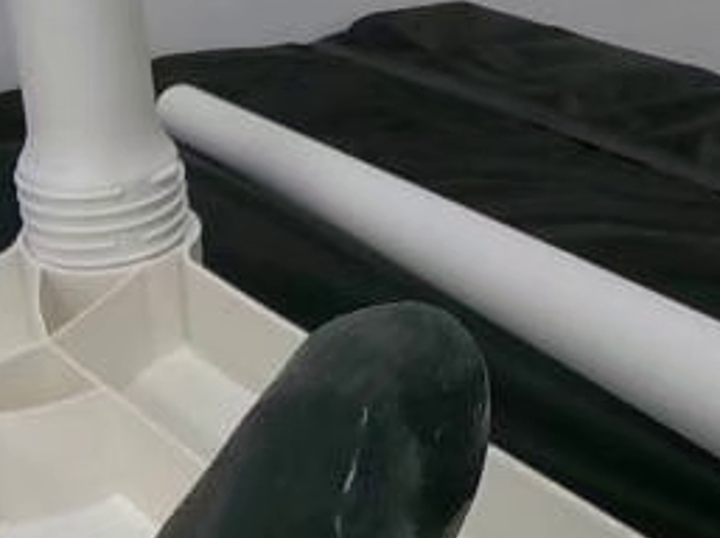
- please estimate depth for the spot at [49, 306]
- 0.365 metres
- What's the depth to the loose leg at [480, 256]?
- 0.410 metres
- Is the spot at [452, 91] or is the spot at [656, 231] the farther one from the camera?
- the spot at [452, 91]
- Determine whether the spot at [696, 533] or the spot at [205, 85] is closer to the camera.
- the spot at [696, 533]
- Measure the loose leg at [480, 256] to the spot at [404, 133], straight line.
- 0.220 metres
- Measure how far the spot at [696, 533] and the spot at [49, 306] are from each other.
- 0.207 metres
